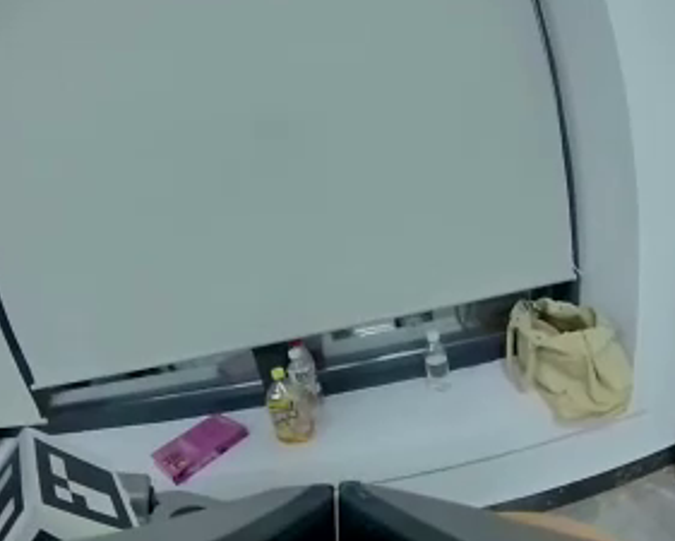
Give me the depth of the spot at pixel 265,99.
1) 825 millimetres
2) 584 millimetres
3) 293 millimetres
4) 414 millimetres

1

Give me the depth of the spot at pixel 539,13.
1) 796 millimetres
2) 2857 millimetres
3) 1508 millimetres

1

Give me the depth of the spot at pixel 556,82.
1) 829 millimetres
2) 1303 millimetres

1

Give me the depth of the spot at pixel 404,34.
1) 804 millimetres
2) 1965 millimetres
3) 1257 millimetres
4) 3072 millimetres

1

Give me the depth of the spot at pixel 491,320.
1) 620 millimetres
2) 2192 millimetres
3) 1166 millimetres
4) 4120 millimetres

3

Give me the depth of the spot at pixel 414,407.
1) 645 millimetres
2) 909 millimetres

2

